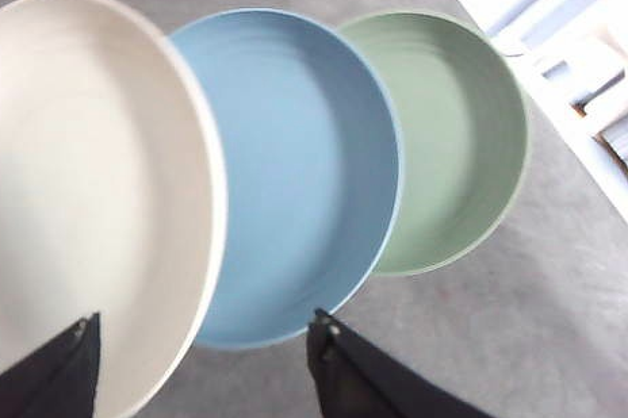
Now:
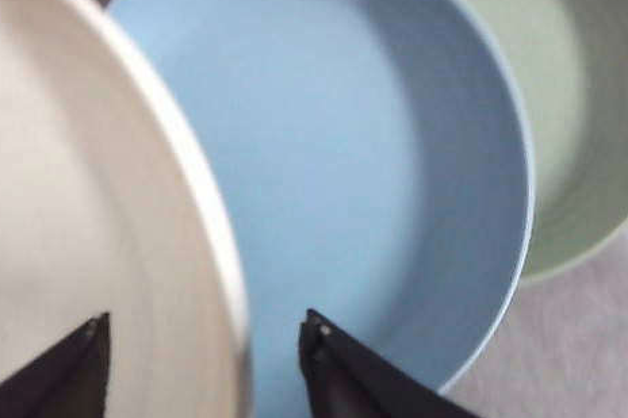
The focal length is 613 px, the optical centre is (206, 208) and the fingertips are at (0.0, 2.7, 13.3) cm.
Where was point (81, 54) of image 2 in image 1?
[155, 75]
